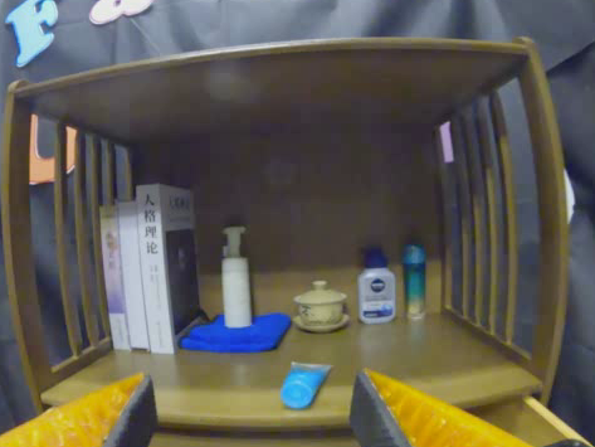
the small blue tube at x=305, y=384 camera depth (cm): 36.1
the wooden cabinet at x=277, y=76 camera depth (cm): 39.7
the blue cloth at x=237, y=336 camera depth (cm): 54.6
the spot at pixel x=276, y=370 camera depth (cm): 46.1
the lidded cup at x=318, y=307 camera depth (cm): 59.7
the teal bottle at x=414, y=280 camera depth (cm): 65.0
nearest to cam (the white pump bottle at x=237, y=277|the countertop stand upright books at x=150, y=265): countertop stand upright books
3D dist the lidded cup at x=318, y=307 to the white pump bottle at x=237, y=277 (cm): 14.1
